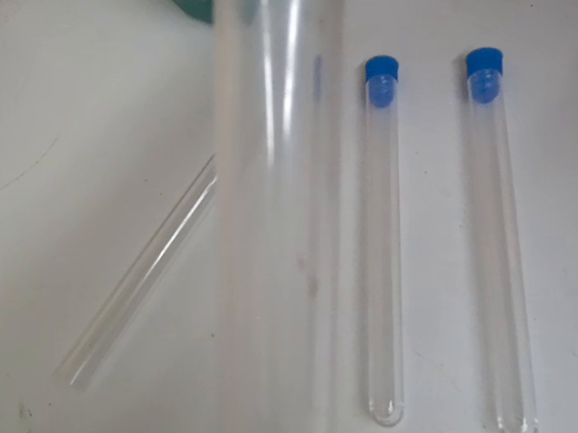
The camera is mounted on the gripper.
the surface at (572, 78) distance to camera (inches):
10
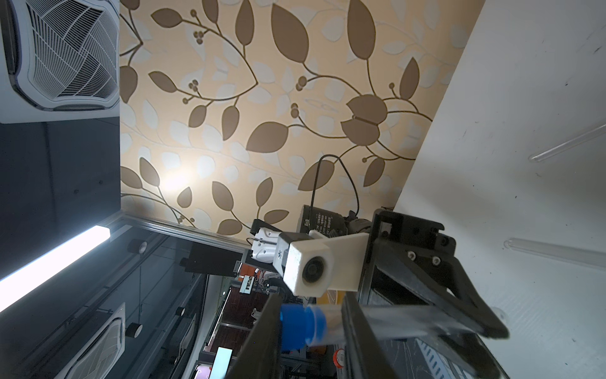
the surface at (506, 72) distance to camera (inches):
16
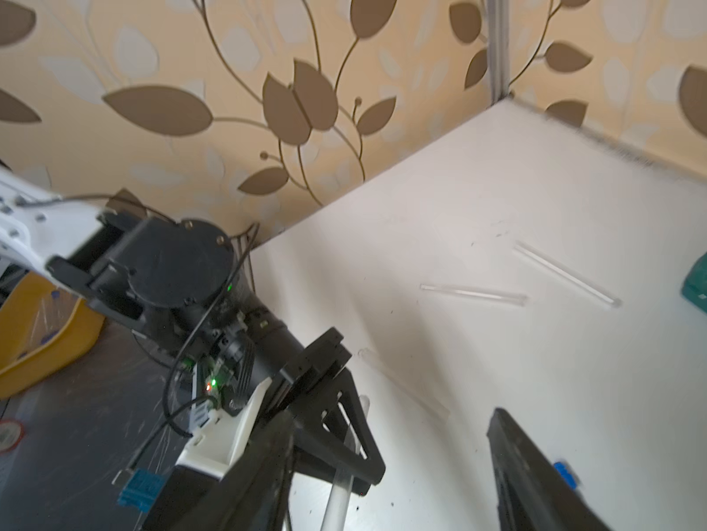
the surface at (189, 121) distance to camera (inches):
22
